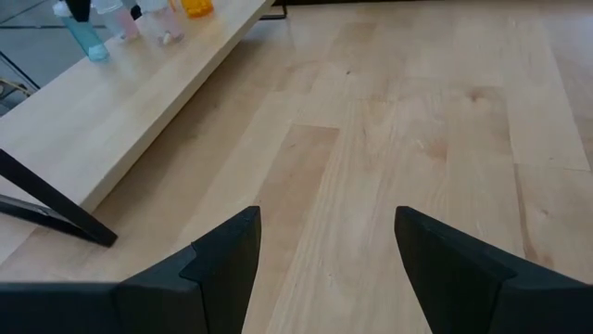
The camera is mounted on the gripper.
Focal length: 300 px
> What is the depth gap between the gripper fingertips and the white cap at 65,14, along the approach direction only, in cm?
24.2
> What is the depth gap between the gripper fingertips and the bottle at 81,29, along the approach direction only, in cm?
25.6
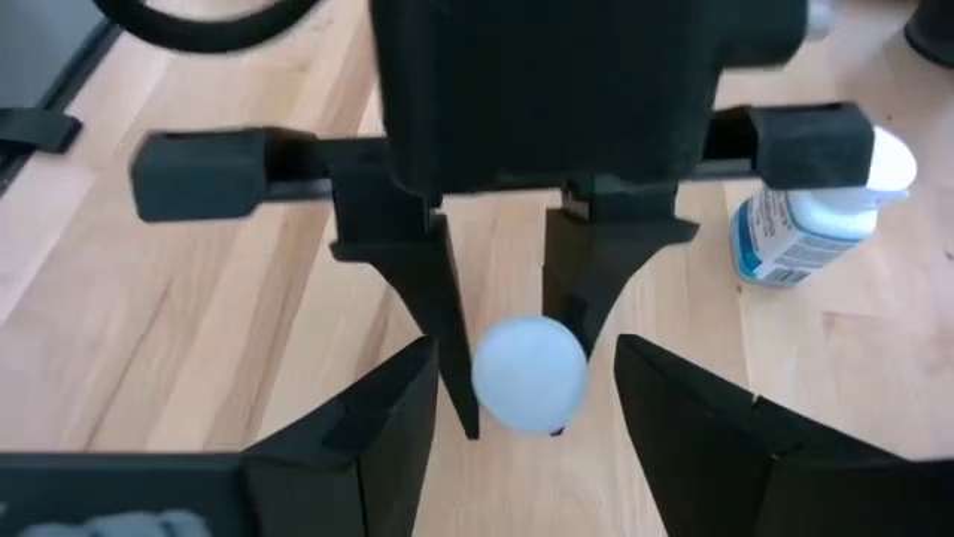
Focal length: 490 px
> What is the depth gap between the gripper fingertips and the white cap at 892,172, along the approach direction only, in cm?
11.1
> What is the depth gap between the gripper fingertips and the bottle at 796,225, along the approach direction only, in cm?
12.6
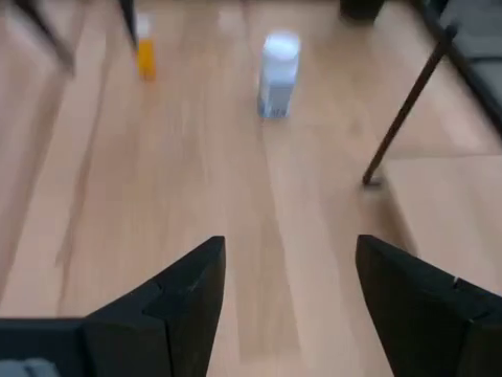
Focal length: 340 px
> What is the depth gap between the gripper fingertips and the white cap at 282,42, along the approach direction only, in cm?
29.5
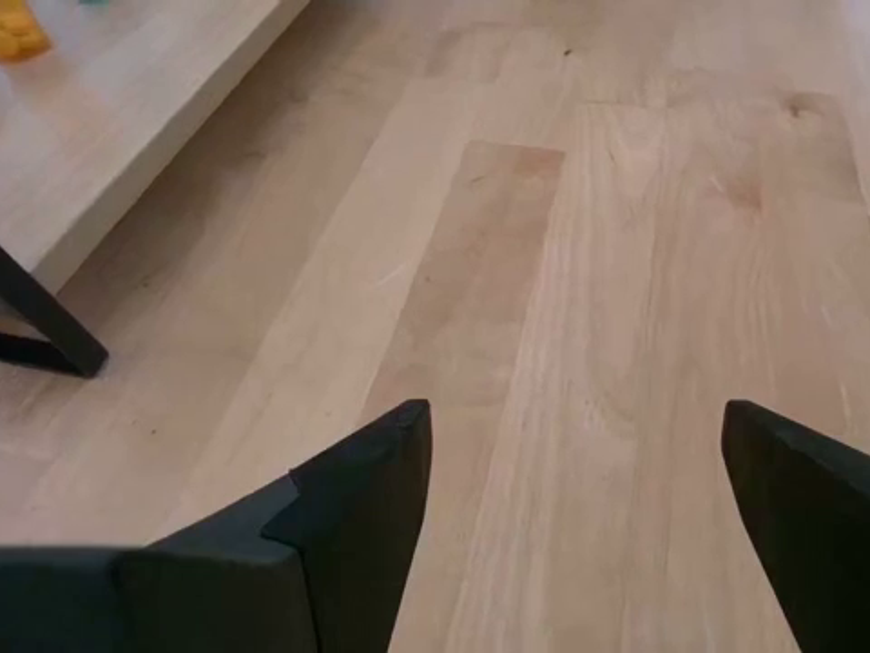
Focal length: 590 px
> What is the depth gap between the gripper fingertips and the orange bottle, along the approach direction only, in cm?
17.5
